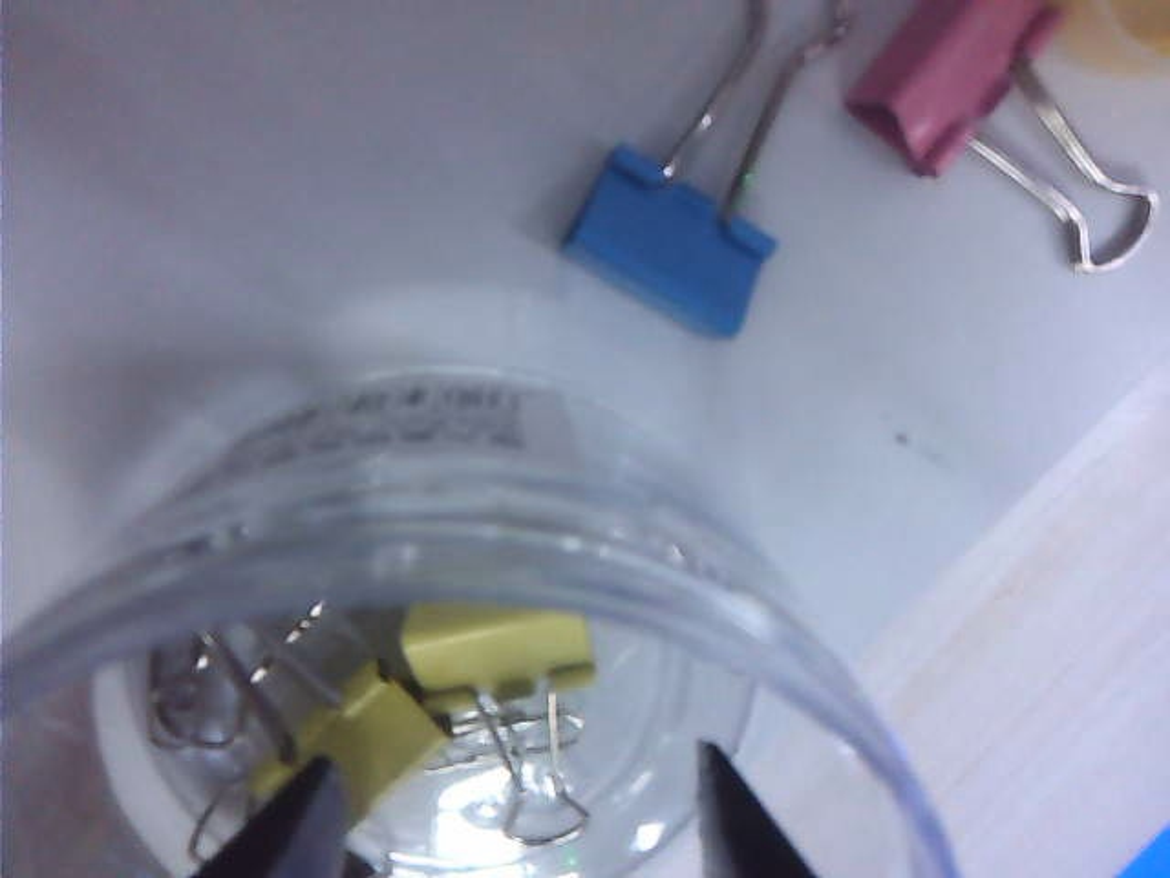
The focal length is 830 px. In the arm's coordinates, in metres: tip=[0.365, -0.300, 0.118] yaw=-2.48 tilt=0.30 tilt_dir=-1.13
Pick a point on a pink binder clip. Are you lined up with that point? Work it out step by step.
Pink binder clip: at (957, 55)
Going straight down, the gripper lands at: (524, 668)
Gap right in the picture ≈ 0.054 m
Gap up in the picture ≈ 0.084 m
Picture right, in the arm's axes = (cos(yaw), sin(yaw)) = (cos(-2.48), sin(-2.48)) = (-0.789, -0.614)
Picture up, in the arm's axes = (-sin(yaw), cos(yaw)) = (0.614, -0.789)
Move = gap right × picture right + gap up × picture up = 0.054 × (-0.789, -0.614) + 0.084 × (0.614, -0.789) = (0.009, -0.099) m
Goal = tip + move = (0.365, -0.300) + (0.009, -0.099) = (0.374, -0.399) m
Distance to move = √(0.009² + (-0.099)²) = 0.099 m
Lined up (within 0.02 m)? 0.099 ≥ 0.02, so no
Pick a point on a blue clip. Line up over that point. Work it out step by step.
Blue clip: at (651, 233)
Going straight down, the gripper lands at: (524, 668)
Gap right in the picture ≈ 0.017 m
Gap up in the picture ≈ 0.062 m
Picture right, in the arm's axes = (cos(yaw), sin(yaw)) = (cos(-2.48), sin(-2.48)) = (-0.789, -0.614)
Picture up, in the arm's axes = (-sin(yaw), cos(yaw)) = (0.614, -0.789)
Move = gap right × picture right + gap up × picture up = 0.017 × (-0.789, -0.614) + 0.062 × (0.614, -0.789) = (0.025, -0.059) m
Goal = tip + move = (0.365, -0.300) + (0.025, -0.059) = (0.390, -0.359) m
Distance to move = √(0.025² + (-0.059)²) = 0.064 m
Lined up before the move (within 0.02 m)? 0.064 ≥ 0.02, so no
